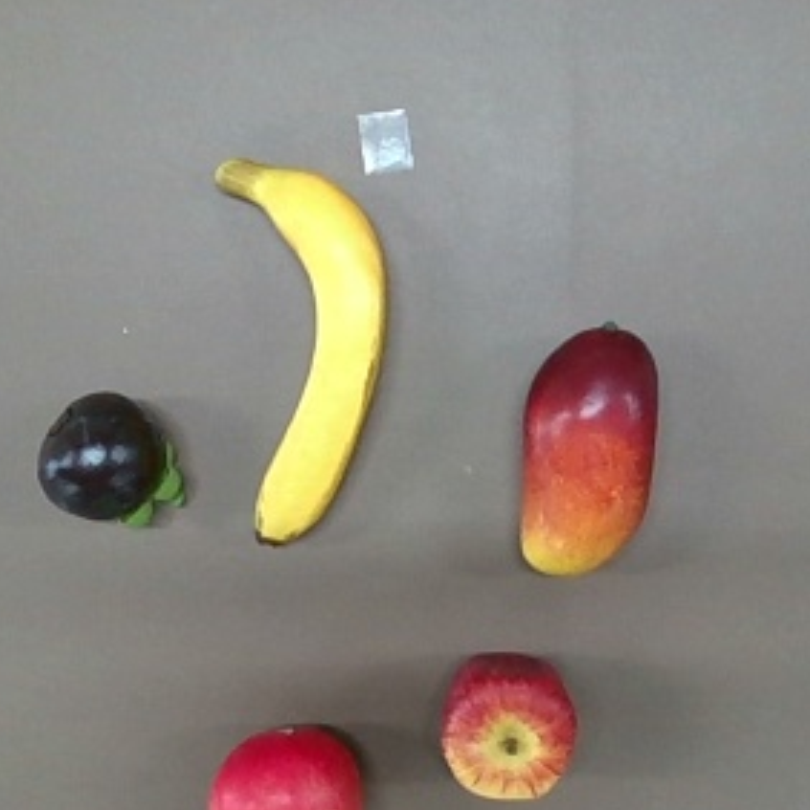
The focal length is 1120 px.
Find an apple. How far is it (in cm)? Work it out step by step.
Position in the image: (512, 722)
Endpoints: (509, 653), (509, 799)
Span in pixels = 799 − 653 = 146 px
Actual span ≈ 6.9 cm
Distance = focal length × actual span / span in pixels = 1120 × 6.9 / 146 = 52.9 cm
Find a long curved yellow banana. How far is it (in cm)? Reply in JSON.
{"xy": [314, 216], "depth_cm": 53.1}
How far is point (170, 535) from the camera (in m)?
0.583
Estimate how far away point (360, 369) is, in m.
0.533
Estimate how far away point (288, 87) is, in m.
0.549
